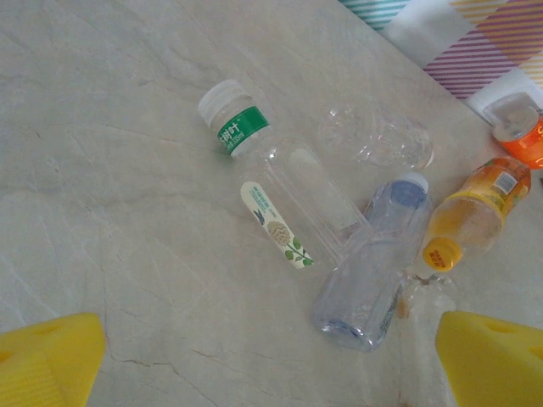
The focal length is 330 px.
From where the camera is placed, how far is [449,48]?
45.7 centimetres

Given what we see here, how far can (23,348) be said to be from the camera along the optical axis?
69 millimetres

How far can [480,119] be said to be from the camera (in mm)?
518

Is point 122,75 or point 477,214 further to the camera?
point 477,214

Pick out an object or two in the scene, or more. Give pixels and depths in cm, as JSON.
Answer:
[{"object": "green-label bottle", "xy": [271, 182], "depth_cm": 23.3}, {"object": "blue-cap bottle", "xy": [372, 263], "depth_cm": 25.8}]

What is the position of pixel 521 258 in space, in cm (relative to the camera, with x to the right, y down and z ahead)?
(34.4, 7.3, 44.5)

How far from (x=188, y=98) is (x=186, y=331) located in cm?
18.7

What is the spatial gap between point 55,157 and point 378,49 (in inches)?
16.14

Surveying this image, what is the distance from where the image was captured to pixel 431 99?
0.468 meters

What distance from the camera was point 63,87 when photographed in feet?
0.781

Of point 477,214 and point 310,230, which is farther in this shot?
point 477,214

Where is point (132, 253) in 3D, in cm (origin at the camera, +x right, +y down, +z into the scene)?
(-9.1, 3.3, 22.5)

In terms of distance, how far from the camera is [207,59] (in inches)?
12.08

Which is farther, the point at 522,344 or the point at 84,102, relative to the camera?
the point at 84,102

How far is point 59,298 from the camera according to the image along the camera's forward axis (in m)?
0.198

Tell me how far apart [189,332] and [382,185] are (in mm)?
250

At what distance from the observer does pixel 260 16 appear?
36.0 centimetres

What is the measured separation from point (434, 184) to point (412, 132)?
132 millimetres
